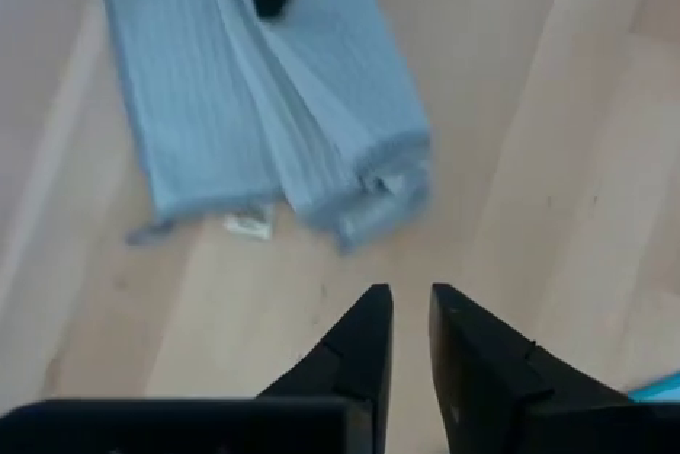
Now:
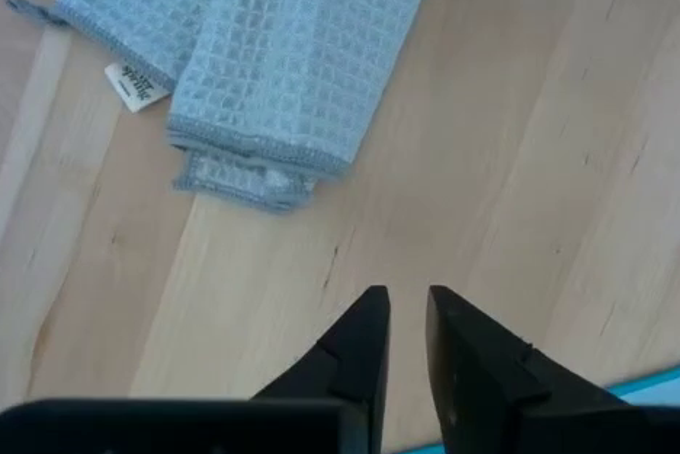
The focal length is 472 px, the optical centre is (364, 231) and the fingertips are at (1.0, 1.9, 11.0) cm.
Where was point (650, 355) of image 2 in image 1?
[616, 380]
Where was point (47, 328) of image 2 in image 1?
[56, 369]
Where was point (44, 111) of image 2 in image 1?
[56, 165]
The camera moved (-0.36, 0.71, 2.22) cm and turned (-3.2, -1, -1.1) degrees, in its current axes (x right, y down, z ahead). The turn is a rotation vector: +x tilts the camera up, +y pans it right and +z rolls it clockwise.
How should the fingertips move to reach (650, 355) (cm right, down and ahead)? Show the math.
Same point in image 1: (616, 380)
Lens distortion: small
Corrected for the turn = (616, 380) rotated by (3.2, 1, 1.1) degrees = (620, 358)
Disparity in x = 620 - 650 = -30 px
Pixels from centre = 620 - 364 = 256 px
Depth = (focal length · move right - pixels from centre · move ahead) / disparity = (472 · (-0.36) - 256 · 2.22) / (-30) = (-169.92 - 568.32) / (-30) = -738.24 / (-30) = 24.6 cm
Right of the camera ≈ 15.1 cm
Down from the camera ≈ 6.6 cm
Offset = (right, down, depth) - fingertips = (15.1, 6.6, 24.6) - (1.0, 1.9, 11.0) = (14.1, 4.7, 13.6) cm
Is that point where the fingertips would close? no
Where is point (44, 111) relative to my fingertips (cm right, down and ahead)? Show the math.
Same point in image 1: (56, 165)
Lens distortion: small
Corrected for the turn = (56, 165) rotated by (3.2, 1, 1.1) degrees = (66, 133)
Disparity in x = 66 - 44 = 22 px
Pixels from centre = 66 - 364 = -298 px
Depth = (focal length · move right - pixels from centre · move ahead) / disparity = (472 · (-0.36) - (-298) · 2.22) / 22 = (-169.92 - (-661.56)) / 22 = 491.64 / 22 = 22.3 cm
Right of the camera ≈ -15.3 cm
Down from the camera ≈ -5.7 cm
Offset = (right, down, depth) - fingertips = (-15.3, -5.7, 22.3) - (1.0, 1.9, 11.0) = (-16.3, -7.6, 11.3) cm
Is that point where the fingertips would close? no
